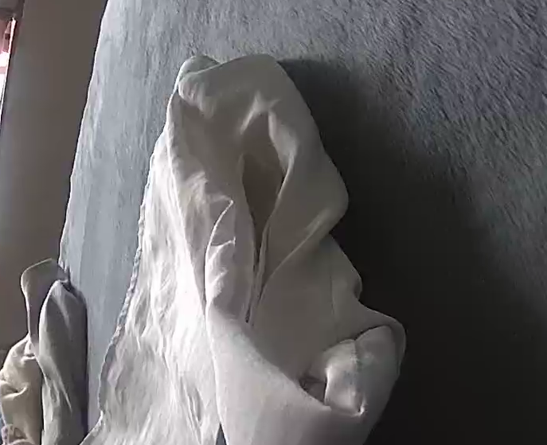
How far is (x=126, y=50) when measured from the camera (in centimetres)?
57.7

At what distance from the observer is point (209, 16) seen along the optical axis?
35.3 cm

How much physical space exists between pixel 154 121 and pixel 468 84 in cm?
32.7

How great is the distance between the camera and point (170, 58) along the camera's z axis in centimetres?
42.1

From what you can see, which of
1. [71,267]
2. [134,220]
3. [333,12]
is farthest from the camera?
[71,267]

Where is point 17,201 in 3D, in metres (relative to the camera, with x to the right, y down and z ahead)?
(-0.711, -0.072, 1.558)

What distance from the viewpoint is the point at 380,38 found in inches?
7.51

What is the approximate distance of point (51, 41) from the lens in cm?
138.2

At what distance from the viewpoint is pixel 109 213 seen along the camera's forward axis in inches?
22.78

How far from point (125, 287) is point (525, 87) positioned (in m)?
0.41

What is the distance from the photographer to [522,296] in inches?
5.12

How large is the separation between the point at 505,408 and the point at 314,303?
0.176 feet

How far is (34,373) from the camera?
2.582 feet

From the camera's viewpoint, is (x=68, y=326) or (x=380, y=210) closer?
(x=380, y=210)

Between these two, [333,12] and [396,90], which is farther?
[333,12]

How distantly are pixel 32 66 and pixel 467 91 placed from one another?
1.46m

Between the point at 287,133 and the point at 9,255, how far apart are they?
65.87 inches

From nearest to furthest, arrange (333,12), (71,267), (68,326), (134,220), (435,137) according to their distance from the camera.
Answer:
(435,137) → (333,12) → (134,220) → (68,326) → (71,267)

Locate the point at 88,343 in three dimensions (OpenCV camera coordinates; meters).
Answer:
(-0.209, 0.134, 0.643)

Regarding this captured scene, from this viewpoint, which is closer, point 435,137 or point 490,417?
point 490,417

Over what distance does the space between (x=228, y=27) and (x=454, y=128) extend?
7.79 inches

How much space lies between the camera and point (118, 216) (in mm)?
535

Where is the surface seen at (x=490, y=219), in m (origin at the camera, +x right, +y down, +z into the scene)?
(0.054, -0.002, 0.142)
